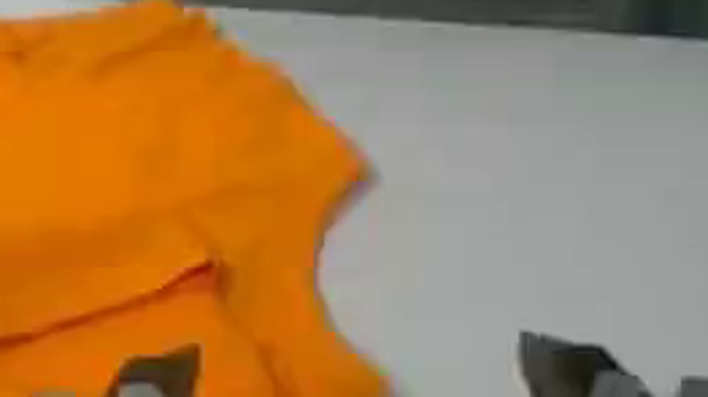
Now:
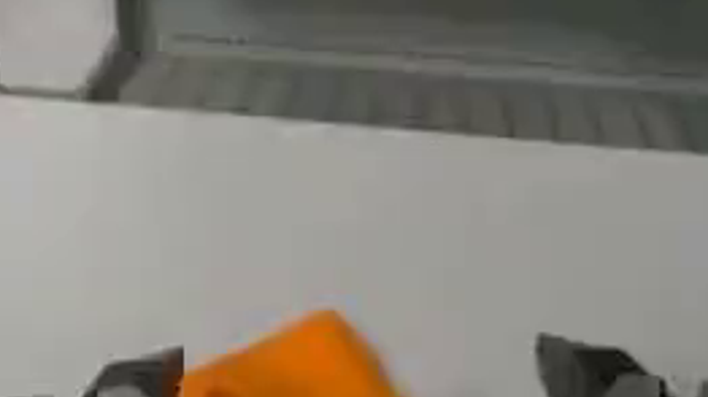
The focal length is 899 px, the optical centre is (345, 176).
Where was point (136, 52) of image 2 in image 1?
hidden
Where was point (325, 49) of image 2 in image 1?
hidden
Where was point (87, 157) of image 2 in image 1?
[45, 18]
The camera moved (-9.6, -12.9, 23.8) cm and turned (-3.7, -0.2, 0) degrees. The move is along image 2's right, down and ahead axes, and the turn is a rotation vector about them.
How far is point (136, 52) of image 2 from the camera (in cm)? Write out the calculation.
In image 1: hidden, so can't triangulate
Depth ~ 132.7 cm
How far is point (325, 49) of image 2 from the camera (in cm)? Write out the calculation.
In image 1: hidden, so can't triangulate
Depth ~ 130.8 cm
